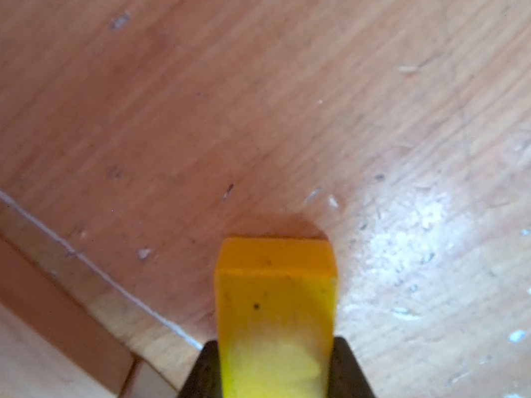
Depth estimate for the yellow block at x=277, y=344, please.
The distance between the lens and the yellow block at x=277, y=344 is 8.4 centimetres.

